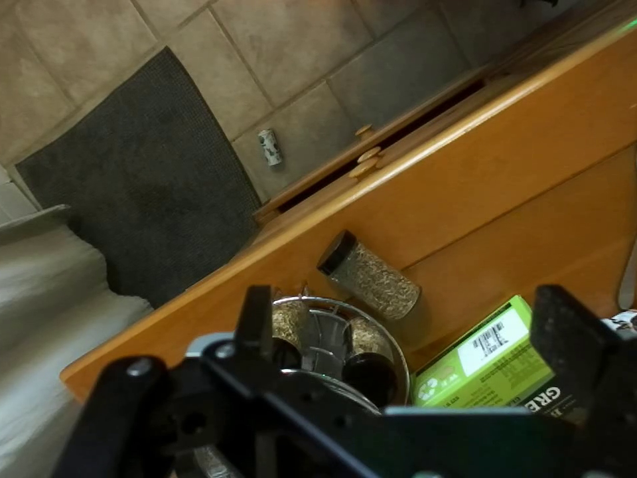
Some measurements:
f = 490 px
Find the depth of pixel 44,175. 1.46 meters
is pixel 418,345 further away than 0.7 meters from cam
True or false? False
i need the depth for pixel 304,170 1.37 meters
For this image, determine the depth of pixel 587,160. 0.42 meters
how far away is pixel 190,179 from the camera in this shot 1.40 meters
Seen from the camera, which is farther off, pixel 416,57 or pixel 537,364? Pixel 416,57
